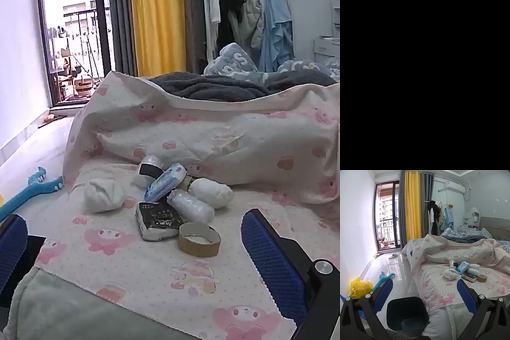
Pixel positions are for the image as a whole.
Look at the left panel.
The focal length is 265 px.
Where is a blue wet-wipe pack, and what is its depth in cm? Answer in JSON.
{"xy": [164, 182], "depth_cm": 39.8}
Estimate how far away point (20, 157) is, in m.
1.72
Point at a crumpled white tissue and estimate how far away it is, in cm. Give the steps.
Position in the image: (103, 195)
Endpoints: (83, 195), (126, 195)
Size in pixels = 126 − 83 = 43 px
Actual size ≈ 6.5 cm
Distance from the camera = focal length × actual size / size in pixels = 265 × 6.5 / 43 = 40.1 cm
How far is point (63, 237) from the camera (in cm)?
35.6
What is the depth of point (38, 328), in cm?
22.3
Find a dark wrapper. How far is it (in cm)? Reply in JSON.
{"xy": [157, 220], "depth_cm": 34.0}
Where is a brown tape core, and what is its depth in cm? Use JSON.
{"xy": [198, 239], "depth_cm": 30.4}
